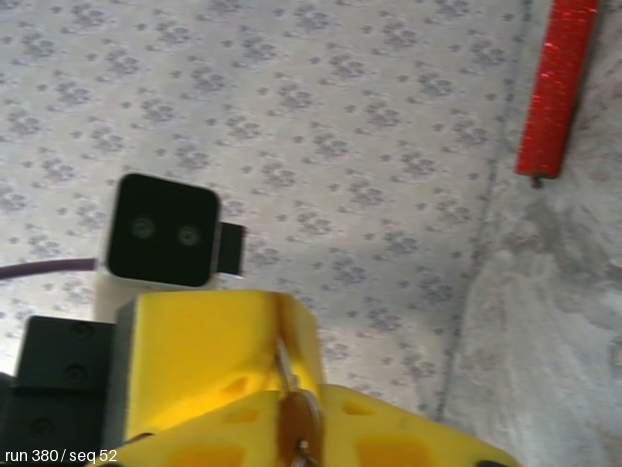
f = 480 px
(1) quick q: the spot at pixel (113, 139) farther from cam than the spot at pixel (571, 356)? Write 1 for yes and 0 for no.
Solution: 1
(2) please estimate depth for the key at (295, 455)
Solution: around 75 mm
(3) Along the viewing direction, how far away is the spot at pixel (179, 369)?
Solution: around 100 mm
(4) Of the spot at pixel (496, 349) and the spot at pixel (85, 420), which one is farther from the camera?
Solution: the spot at pixel (496, 349)
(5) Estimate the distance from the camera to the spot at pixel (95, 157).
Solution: around 693 mm
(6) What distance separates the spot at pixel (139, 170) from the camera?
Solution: around 694 mm
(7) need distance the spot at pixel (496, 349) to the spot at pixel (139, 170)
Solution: around 536 mm
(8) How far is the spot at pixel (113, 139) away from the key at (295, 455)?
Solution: around 704 mm
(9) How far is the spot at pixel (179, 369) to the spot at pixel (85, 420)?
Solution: around 67 mm
